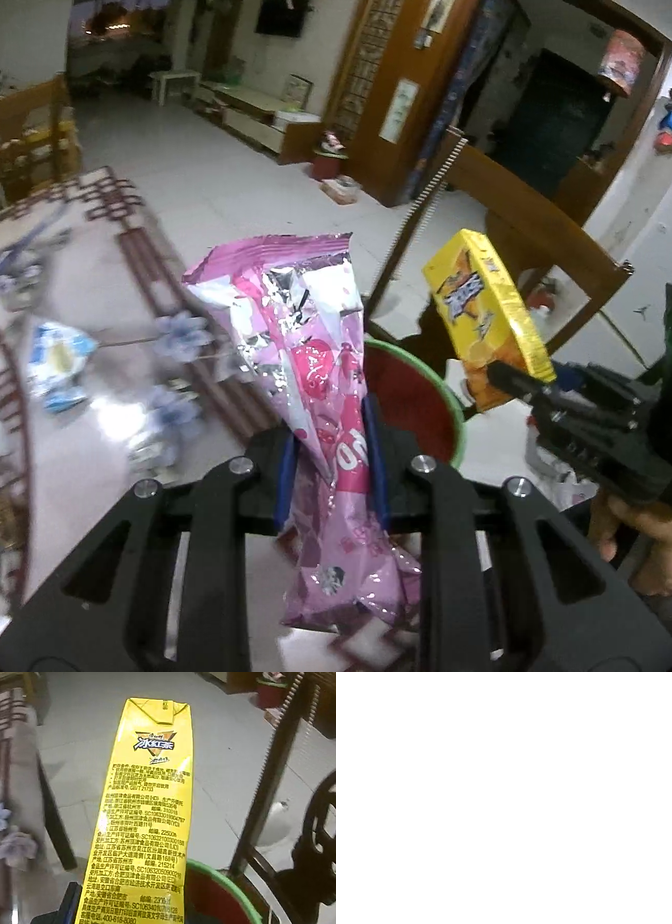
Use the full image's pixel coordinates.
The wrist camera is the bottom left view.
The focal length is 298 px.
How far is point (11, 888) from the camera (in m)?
0.289
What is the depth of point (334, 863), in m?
0.387
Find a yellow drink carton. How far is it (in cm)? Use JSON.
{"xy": [140, 827], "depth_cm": 11.2}
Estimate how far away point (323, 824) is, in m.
0.404
